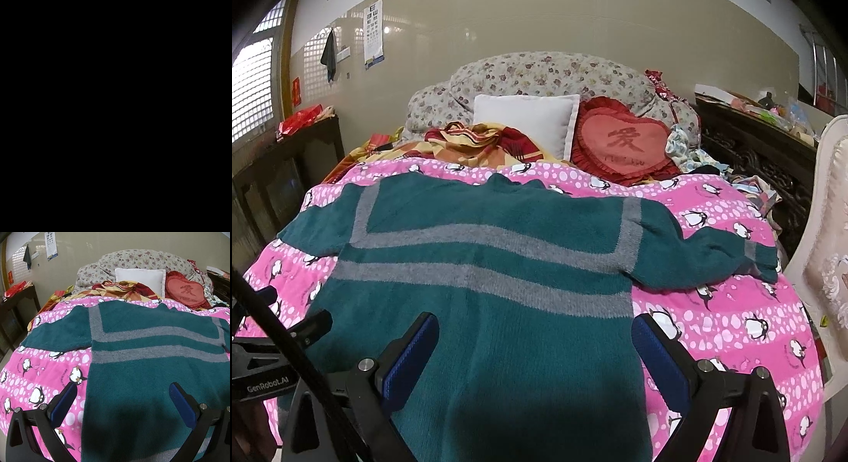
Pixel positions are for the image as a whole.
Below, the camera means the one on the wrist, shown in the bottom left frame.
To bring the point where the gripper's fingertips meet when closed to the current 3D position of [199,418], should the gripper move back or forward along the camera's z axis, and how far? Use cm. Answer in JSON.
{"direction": "back", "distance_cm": 8.3}

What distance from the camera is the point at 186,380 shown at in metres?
0.18

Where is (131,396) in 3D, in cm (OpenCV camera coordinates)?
(2.8, 8.3, 16.7)

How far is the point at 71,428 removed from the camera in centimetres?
13.1

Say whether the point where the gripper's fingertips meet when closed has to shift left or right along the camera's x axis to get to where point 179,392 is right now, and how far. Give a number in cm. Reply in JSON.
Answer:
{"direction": "right", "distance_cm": 4.8}

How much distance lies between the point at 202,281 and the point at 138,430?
3.838 ft

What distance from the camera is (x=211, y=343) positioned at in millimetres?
224

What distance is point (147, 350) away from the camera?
0.23m

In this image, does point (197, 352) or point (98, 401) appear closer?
point (98, 401)

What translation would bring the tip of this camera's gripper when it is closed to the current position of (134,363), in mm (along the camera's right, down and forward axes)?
(29, -6, 82)

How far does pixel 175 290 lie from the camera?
0.65 m

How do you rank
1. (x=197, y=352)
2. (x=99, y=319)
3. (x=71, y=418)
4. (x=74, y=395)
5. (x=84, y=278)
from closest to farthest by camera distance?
(x=74, y=395) < (x=71, y=418) < (x=197, y=352) < (x=99, y=319) < (x=84, y=278)

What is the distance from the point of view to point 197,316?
280 mm

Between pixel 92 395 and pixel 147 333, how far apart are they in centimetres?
19.0

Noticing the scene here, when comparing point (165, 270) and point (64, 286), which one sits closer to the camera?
point (165, 270)

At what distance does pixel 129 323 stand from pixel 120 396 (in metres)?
0.19

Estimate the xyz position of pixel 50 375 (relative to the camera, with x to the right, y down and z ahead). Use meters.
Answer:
(-0.153, 0.064, 0.217)

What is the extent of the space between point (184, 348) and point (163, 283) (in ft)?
2.30

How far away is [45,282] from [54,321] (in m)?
1.43

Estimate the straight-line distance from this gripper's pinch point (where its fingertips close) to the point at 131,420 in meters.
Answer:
0.08

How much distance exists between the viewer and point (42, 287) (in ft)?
3.94

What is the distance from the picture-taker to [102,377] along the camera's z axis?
190mm

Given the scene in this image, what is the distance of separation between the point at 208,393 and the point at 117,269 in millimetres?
957

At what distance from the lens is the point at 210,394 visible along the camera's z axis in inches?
5.61

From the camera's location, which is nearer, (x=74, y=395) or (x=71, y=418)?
(x=74, y=395)

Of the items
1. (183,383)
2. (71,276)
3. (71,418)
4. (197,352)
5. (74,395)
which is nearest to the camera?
(74,395)

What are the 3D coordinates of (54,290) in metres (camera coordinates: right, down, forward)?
(-0.894, -0.827, 1.244)
